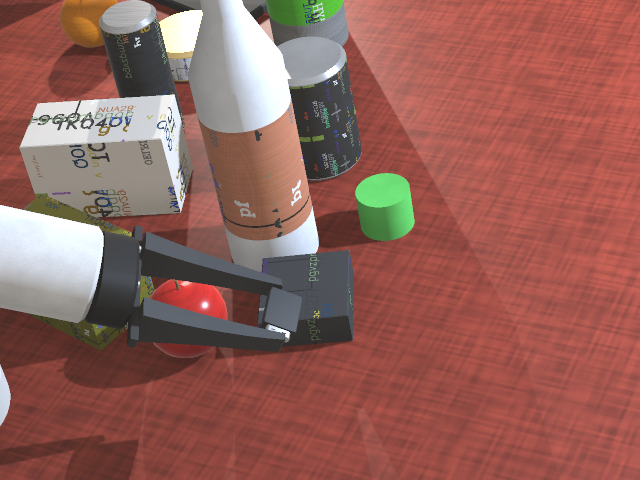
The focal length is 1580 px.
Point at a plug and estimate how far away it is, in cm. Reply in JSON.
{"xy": [281, 312], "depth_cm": 112.8}
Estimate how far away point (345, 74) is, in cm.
136.8
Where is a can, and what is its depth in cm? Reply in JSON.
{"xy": [137, 51], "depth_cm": 142.3}
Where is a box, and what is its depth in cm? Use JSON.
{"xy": [319, 294], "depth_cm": 125.5}
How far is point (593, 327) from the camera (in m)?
1.221
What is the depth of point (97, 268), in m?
1.061
